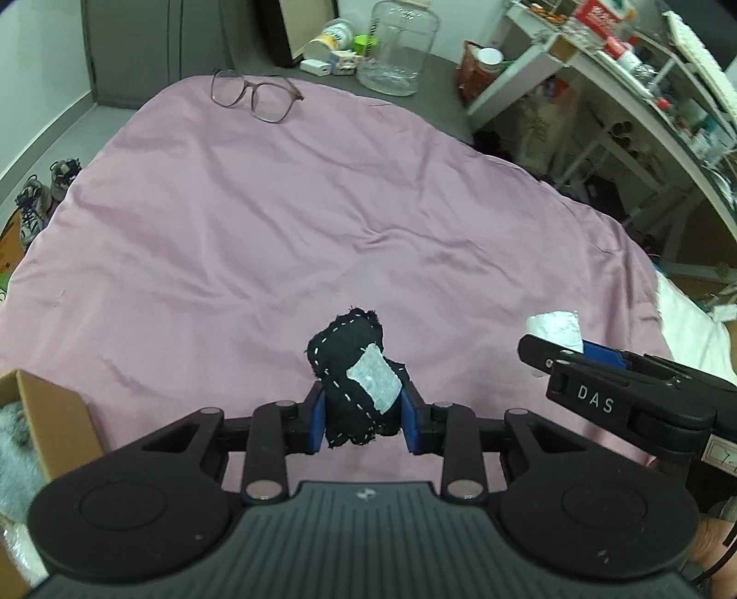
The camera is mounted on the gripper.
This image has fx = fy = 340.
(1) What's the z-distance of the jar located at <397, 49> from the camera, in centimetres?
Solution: 47.4 centimetres
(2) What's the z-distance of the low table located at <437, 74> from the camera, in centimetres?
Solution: 64.4 centimetres
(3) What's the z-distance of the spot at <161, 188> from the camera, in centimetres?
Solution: 29.0 centimetres
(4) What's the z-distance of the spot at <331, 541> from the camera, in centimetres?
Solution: 4.7 centimetres
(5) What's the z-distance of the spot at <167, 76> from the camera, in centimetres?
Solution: 85.9 centimetres
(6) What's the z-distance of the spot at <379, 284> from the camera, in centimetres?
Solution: 30.9 centimetres
